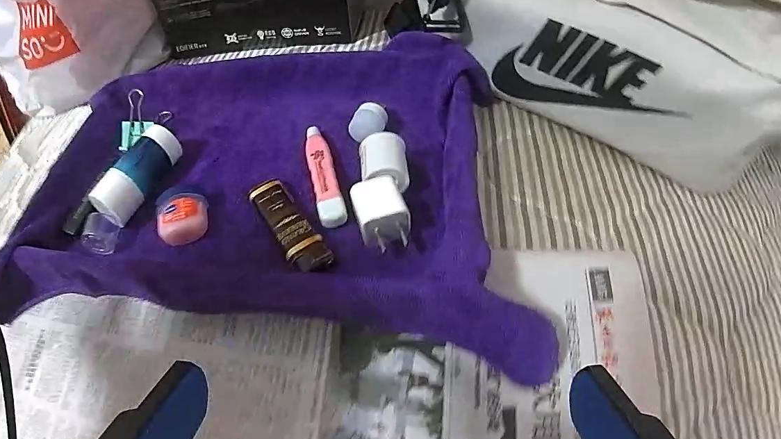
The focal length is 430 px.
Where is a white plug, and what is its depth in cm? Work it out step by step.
Position in the image: (381, 212)
Edges: (370, 178), (391, 242)
Apparent size = sqrt((391 - 370)^2 + (242 - 178)^2) = 67 px
Physical size: about 3.8 cm
Depth = focal length * physical size / apparent size = 430 * 3.8 / 67 = 24.4 cm
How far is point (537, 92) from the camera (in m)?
0.285
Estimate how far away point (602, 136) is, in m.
0.283
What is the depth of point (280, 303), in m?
0.211
